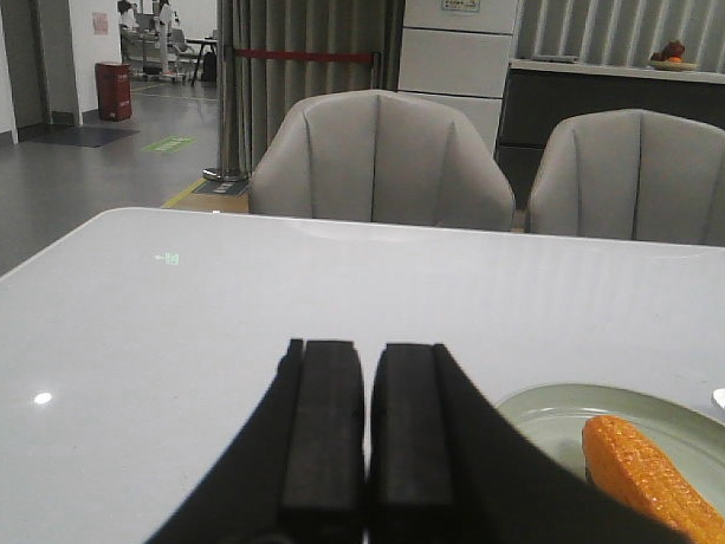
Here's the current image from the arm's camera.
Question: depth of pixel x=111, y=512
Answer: 13.5 inches

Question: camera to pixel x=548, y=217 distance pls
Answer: 42.0 inches

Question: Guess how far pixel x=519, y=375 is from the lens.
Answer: 19.8 inches

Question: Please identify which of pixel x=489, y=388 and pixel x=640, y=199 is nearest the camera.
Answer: pixel x=489, y=388

